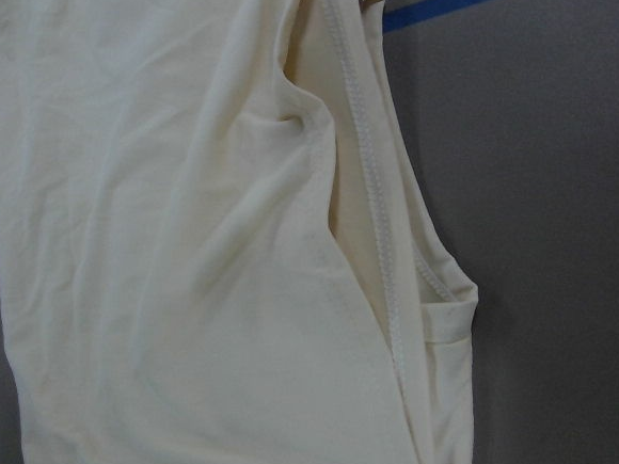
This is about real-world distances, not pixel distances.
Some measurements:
The distance from point (217, 173) to point (373, 278) is 10.6 cm.
Judging by eye, point (176, 185) is 28.6 cm from the camera.
A straight line from point (176, 185) to point (545, 328) would be 20.6 cm long.
In camera coordinates, point (545, 328) has a depth of 21.8 cm.
Point (410, 338) sits 23.5 cm from the camera.
Relative to the camera, point (222, 450) sits at a depth of 27.5 cm.
